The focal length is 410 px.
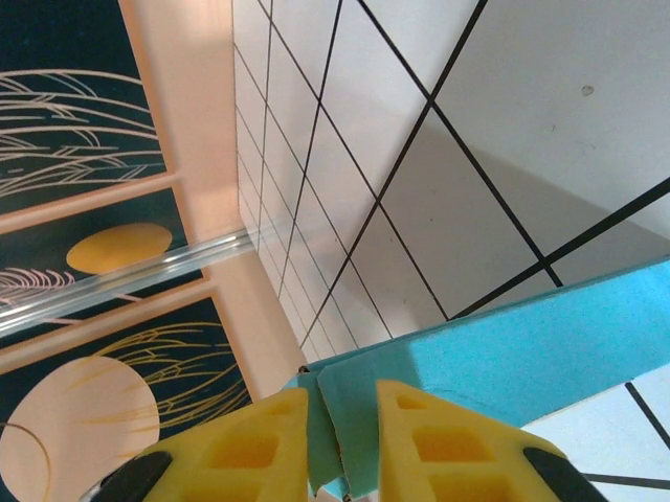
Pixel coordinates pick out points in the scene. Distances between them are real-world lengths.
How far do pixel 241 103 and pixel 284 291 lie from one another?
1.022 ft

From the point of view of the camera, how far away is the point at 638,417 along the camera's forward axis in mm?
168

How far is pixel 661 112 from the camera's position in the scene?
12.5 centimetres

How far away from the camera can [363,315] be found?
410 millimetres

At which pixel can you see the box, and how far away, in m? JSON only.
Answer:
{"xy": [544, 345], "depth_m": 0.113}

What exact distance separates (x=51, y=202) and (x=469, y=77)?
0.605 metres

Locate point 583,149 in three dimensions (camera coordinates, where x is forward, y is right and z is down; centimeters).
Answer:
(15.1, 9.2, -3.9)

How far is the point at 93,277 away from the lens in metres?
0.800

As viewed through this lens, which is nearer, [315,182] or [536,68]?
[536,68]

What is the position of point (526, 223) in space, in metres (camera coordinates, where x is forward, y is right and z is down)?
(0.187, 0.087, -0.015)

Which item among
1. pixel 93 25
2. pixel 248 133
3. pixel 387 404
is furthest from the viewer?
pixel 248 133

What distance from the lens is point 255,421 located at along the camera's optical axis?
2.88 inches

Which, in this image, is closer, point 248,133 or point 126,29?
point 126,29

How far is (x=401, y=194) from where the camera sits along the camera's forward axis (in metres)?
0.273

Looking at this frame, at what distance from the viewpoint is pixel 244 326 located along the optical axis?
2.776 feet

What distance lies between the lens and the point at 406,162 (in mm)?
255

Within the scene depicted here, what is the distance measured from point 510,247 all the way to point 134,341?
0.779 m

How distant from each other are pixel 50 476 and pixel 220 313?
0.385m
